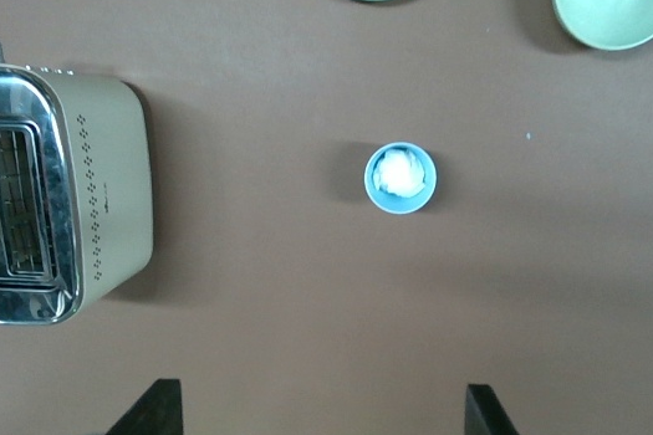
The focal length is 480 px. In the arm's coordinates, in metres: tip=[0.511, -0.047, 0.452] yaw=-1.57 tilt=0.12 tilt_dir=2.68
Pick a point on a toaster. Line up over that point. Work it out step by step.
Toaster: at (54, 138)
Where the gripper would land: (366, 205)
Gap right in the image ≈ -0.277 m
Gap up in the image ≈ 0.092 m
Image right, in the arm's axes = (cos(yaw), sin(yaw)) = (cos(-1.57), sin(-1.57)) = (0.001, -1.000)
Image up, in the arm's axes = (-sin(yaw), cos(yaw)) = (1.000, 0.001)
Move = gap right × image right + gap up × image up = -0.277 × (0.001, -1.000) + 0.092 × (1.000, 0.001) = (0.092, 0.277) m
New position = tip + move = (0.511, -0.047) + (0.092, 0.277) = (0.603, 0.230) m
Length of the move = √(0.092² + 0.277²) = 0.292 m
Lined up before the move (within 0.02 m)? 0.292 ≥ 0.02, so no
